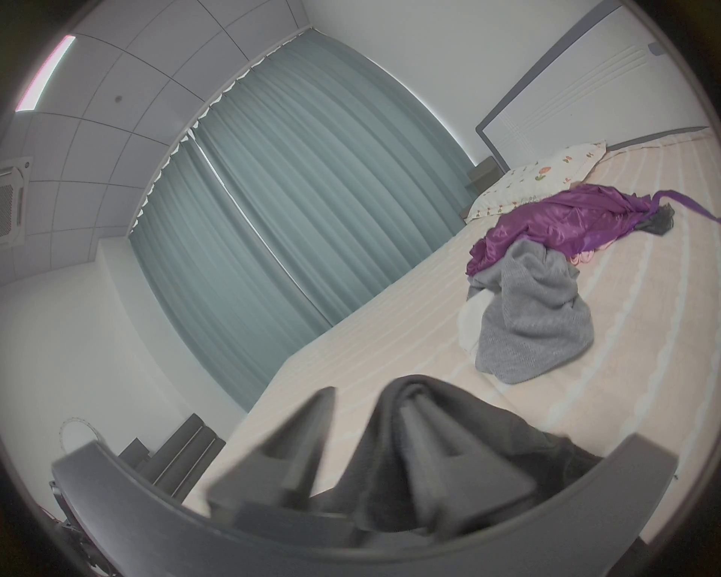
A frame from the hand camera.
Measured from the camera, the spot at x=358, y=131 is 1238 mm away.
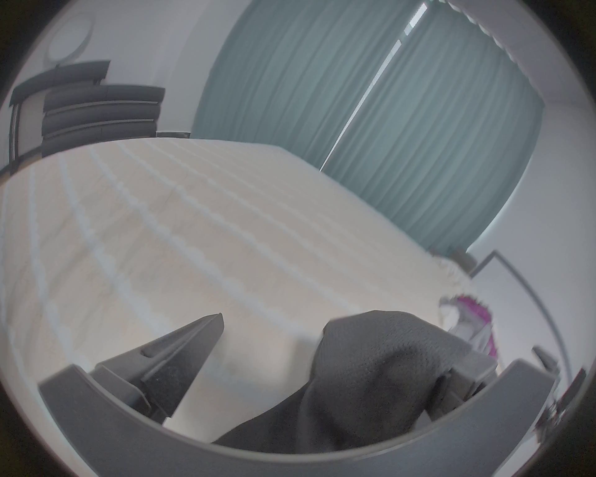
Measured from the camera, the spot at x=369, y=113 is 1024 mm away.
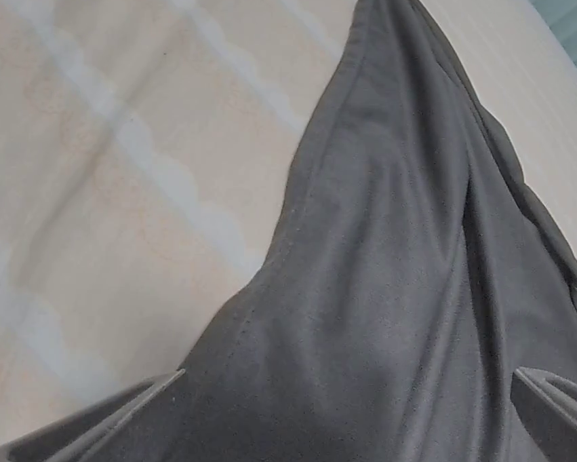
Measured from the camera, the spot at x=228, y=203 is 155 mm away.
